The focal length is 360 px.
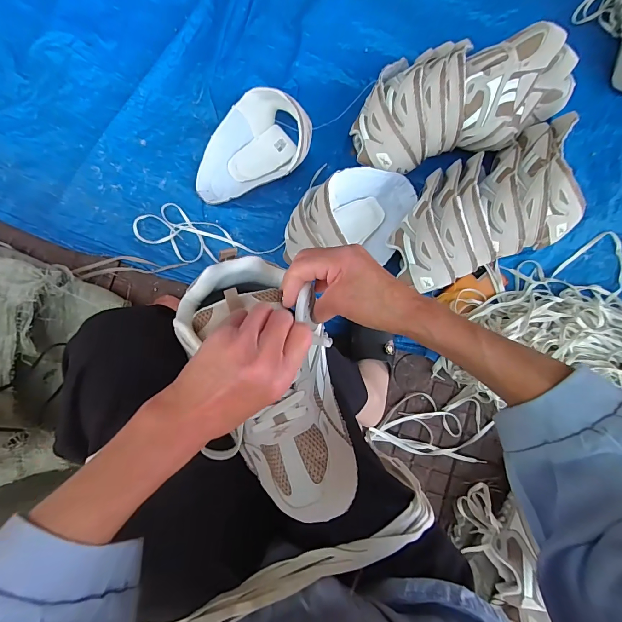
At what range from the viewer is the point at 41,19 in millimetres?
727

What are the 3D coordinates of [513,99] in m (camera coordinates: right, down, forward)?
(0.345, -0.361, 0.608)

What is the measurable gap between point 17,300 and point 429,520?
0.667m

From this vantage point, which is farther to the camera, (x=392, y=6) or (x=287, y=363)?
(x=392, y=6)

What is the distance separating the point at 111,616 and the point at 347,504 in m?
0.181

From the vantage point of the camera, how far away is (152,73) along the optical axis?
733 millimetres

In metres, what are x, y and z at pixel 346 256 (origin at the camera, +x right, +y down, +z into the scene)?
(0.027, -0.042, 0.277)

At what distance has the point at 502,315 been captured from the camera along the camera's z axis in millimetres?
697

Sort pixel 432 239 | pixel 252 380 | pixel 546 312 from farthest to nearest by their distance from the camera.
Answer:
1. pixel 546 312
2. pixel 432 239
3. pixel 252 380

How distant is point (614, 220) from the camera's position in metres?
0.711

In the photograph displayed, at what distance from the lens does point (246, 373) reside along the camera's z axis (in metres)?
0.232

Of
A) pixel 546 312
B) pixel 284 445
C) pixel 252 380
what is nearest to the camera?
pixel 252 380

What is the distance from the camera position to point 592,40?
739mm

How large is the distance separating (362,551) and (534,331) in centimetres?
53.0

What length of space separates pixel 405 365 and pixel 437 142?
0.420 m

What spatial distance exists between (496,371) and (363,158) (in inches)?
20.26

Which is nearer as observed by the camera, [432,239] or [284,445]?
[284,445]

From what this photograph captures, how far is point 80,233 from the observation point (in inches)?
27.65

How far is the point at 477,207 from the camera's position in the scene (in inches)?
22.37

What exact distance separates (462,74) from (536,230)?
0.934 feet

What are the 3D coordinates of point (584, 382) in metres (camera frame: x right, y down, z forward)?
(0.187, 0.049, 0.244)

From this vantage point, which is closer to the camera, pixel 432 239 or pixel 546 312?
pixel 432 239

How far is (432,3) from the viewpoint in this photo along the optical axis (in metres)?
0.764
